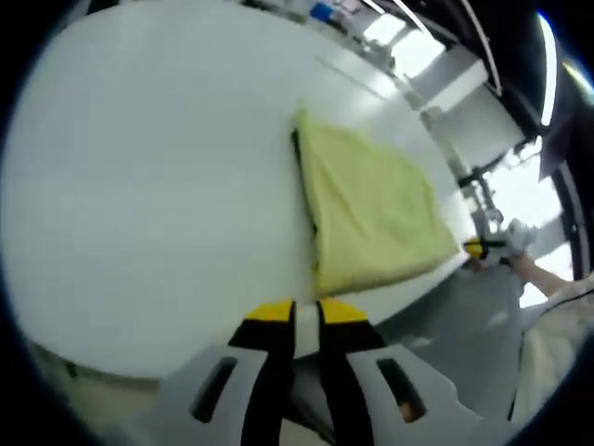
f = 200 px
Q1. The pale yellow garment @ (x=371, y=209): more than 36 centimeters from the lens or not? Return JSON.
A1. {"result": false}

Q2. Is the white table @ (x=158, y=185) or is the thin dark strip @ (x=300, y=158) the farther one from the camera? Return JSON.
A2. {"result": "thin dark strip"}

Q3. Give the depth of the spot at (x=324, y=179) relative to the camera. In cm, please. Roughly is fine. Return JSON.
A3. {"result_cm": 20}

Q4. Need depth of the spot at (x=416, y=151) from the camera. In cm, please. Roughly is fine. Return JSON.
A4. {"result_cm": 48}

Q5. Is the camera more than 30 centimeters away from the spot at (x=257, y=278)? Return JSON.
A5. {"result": false}

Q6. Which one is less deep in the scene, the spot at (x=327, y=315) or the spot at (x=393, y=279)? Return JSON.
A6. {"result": "spot at (x=327, y=315)"}

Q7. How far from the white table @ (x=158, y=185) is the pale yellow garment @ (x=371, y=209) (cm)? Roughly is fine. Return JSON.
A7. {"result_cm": 22}

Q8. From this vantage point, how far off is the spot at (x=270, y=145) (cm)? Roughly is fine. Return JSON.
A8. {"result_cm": 19}

